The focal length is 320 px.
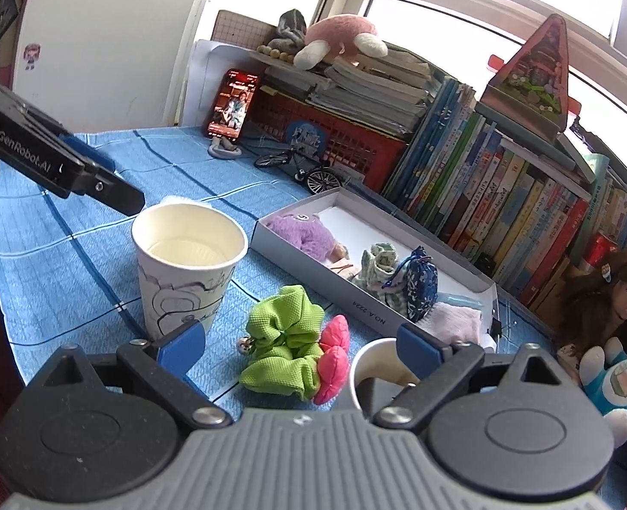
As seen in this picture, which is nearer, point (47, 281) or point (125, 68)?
point (47, 281)

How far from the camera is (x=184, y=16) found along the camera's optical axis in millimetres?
423

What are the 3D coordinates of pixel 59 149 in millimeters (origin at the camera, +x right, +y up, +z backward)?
(-122, 50, -112)

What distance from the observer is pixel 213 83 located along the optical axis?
587 millimetres

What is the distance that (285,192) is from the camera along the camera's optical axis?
0.489 meters

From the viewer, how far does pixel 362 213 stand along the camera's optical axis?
51.1 cm

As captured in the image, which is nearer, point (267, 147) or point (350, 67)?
point (350, 67)

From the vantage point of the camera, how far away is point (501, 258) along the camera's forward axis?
1.785ft

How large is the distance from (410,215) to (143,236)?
0.499m

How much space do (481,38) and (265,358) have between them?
2.690ft

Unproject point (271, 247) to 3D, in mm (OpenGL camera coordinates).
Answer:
(-44, 8, -336)

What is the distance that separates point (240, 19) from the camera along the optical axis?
0.539 meters

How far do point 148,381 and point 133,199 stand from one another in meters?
0.151

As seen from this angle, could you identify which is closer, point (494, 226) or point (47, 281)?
point (47, 281)

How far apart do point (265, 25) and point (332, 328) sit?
69.5 centimetres

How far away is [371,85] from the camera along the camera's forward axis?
512mm

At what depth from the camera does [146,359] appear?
76 mm

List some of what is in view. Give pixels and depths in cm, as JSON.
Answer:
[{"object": "green scrunchie", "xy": [284, 343], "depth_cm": 23.3}]
